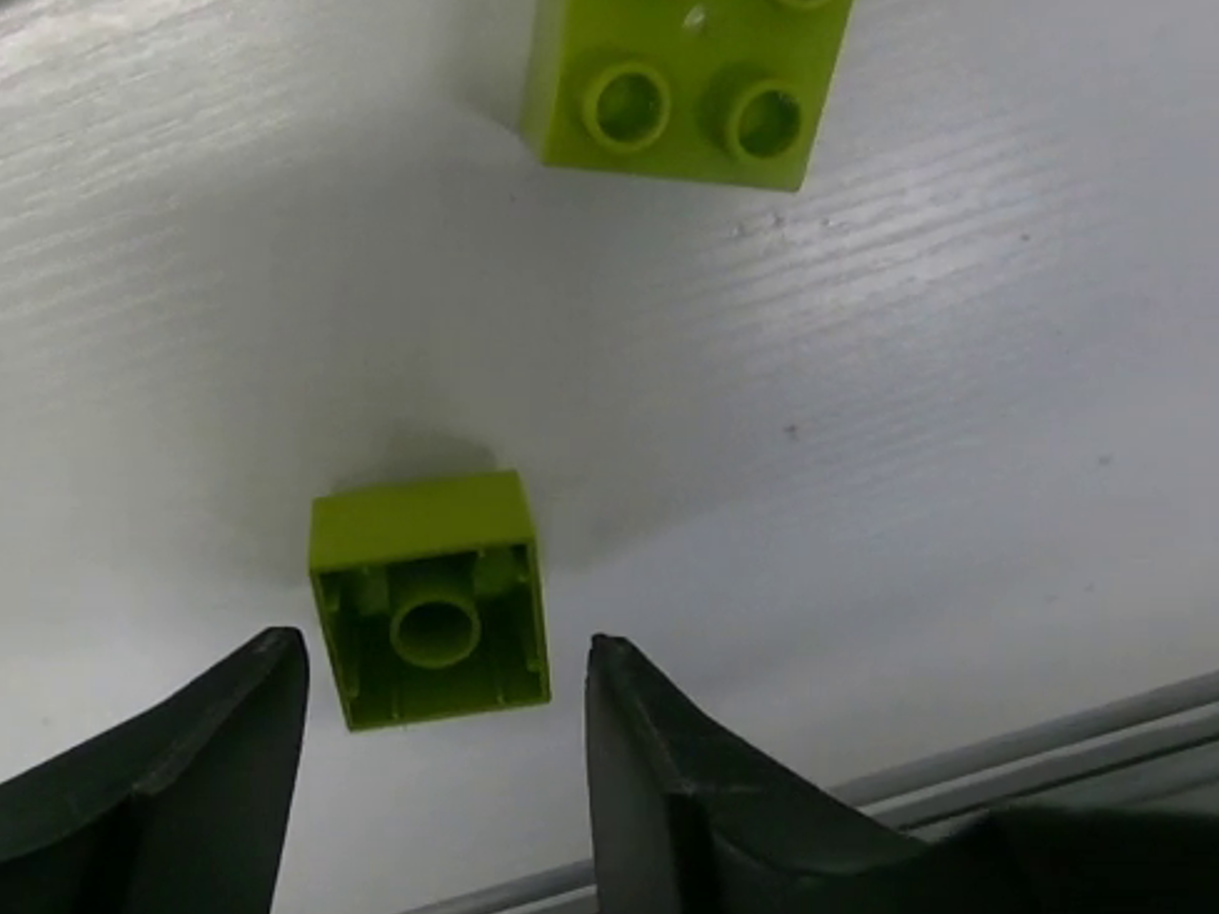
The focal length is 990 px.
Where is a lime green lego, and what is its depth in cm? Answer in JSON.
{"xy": [683, 56], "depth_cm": 10.6}
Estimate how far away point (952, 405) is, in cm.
15.6
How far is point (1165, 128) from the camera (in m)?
0.134
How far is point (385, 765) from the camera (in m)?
0.187
